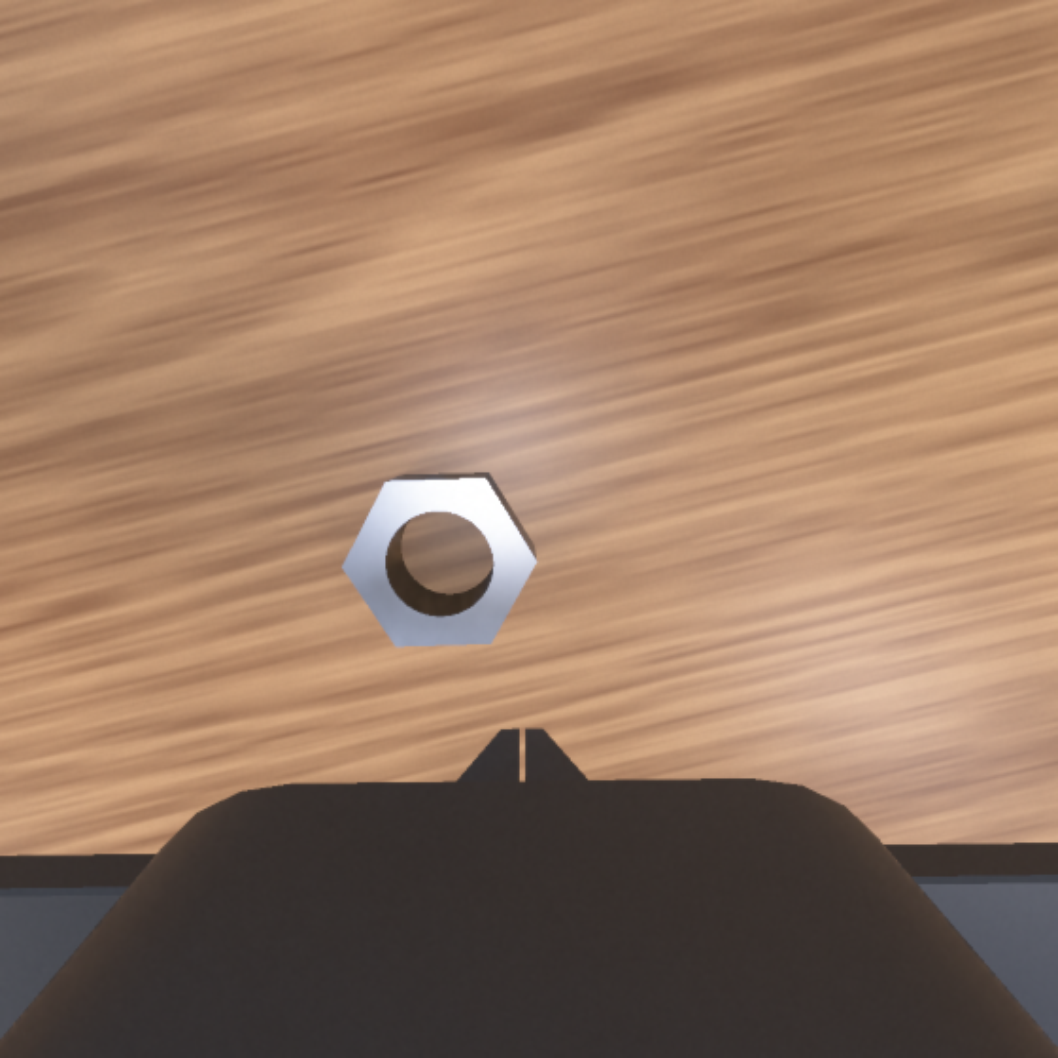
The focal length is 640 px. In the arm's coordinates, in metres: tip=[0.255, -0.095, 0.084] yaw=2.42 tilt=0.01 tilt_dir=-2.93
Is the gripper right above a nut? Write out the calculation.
Nut: pixel (412, 599)
Spot straight below the gripper: (520, 642)
Error right in the picture ~ -0.026 m
Error up in the picture ~ 0.016 m
Picture right, in the arm's axes = (cos(yaw), sin(yaw)) = (cos(2.42), sin(2.42)) = (-0.751, 0.661)
Picture up, in the arm's axes = (-sin(yaw), cos(yaw)) = (-0.661, -0.751)
Move = error right * picture right + error up * picture up = -0.026 * (-0.751, 0.661) + 0.016 * (-0.661, -0.751) = (0.009, -0.029) m
Goal = tip + move = (0.255, -0.095) + (0.009, -0.029) = (0.264, -0.124) m
Distance to move = sqrt(0.009**2 + (-0.029)**2) = 0.030 m
Lined up (within 0.02 m)? 0.030 >= 0.02, so no
